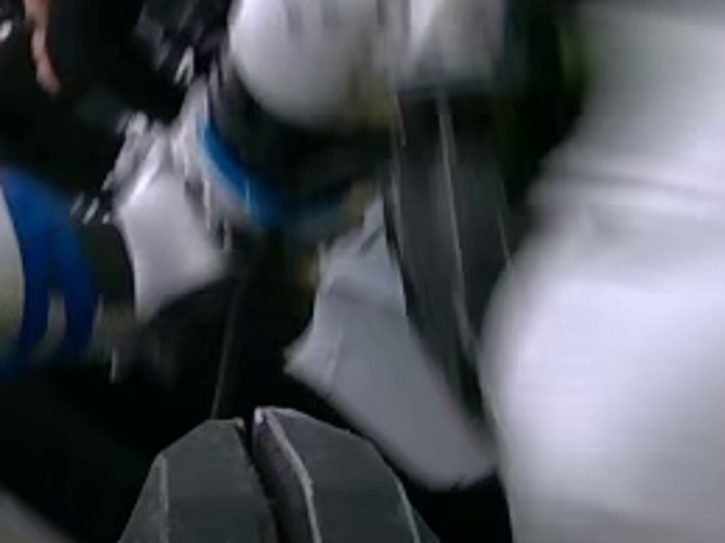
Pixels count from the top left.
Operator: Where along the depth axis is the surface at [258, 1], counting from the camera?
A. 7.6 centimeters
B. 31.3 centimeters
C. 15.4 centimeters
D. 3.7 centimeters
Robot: B
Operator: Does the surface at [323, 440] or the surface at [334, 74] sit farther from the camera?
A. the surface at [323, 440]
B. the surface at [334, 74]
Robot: B
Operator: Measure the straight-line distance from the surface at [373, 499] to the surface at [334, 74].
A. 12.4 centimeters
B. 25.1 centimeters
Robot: B
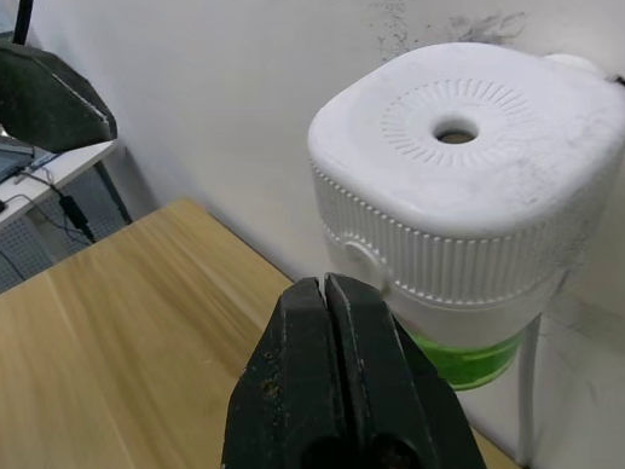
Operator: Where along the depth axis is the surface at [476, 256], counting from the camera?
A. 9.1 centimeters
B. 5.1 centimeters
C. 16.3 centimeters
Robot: A
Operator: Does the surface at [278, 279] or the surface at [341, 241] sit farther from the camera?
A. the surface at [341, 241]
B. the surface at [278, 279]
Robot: B
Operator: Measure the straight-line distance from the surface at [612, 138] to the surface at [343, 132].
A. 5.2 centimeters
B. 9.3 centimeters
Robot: A
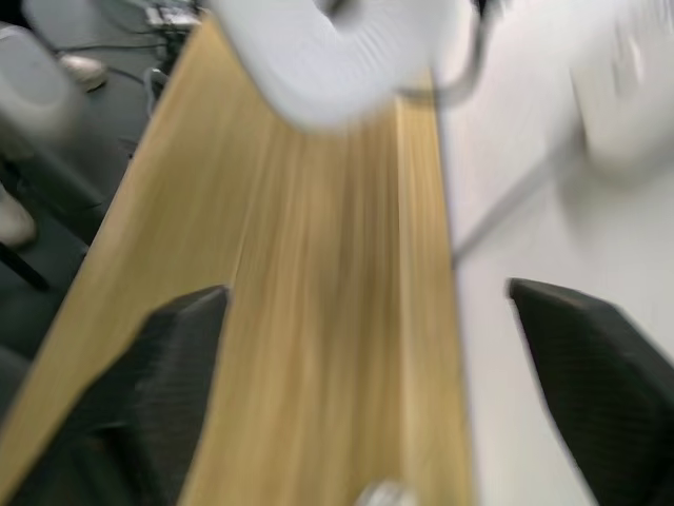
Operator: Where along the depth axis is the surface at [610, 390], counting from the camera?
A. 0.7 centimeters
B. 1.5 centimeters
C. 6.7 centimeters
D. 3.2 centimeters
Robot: C
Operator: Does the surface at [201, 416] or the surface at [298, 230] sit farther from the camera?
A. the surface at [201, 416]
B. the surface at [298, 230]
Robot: B
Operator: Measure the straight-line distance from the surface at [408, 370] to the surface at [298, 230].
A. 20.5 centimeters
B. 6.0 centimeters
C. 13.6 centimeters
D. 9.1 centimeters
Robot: C
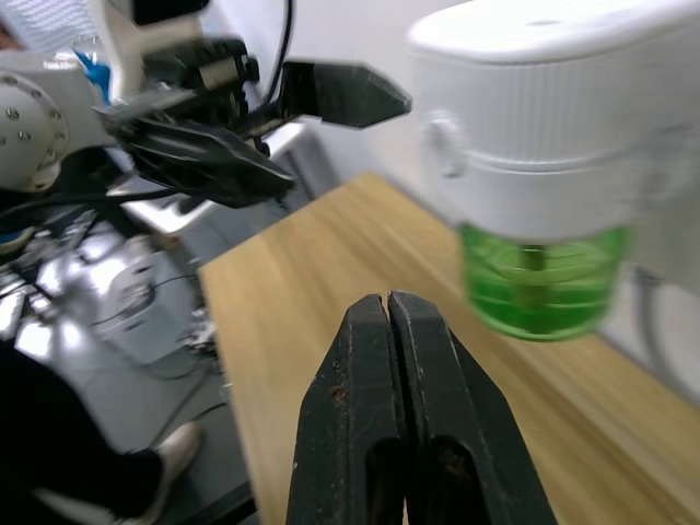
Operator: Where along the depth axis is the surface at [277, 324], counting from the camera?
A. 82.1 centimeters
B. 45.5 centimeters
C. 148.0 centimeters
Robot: B
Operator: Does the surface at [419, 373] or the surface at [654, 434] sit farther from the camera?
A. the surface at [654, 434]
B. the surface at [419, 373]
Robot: A
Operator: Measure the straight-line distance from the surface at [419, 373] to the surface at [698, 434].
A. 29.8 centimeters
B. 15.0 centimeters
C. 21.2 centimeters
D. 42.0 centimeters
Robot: A
